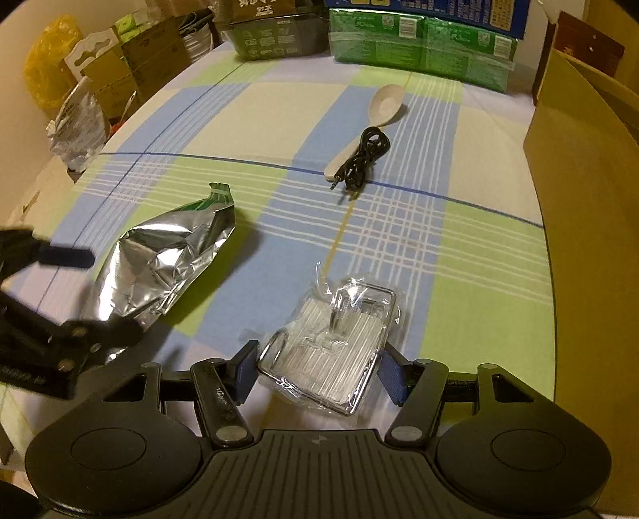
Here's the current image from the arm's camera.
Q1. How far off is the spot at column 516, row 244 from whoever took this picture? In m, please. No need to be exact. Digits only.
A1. 0.20

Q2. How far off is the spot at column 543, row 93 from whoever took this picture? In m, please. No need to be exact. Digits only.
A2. 0.18

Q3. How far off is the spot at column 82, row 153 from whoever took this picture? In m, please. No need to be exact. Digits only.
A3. 0.76

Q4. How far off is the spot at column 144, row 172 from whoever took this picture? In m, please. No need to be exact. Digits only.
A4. 0.30

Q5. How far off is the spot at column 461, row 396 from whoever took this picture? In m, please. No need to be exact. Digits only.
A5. 0.08

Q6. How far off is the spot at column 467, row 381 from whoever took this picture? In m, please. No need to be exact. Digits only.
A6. 0.08

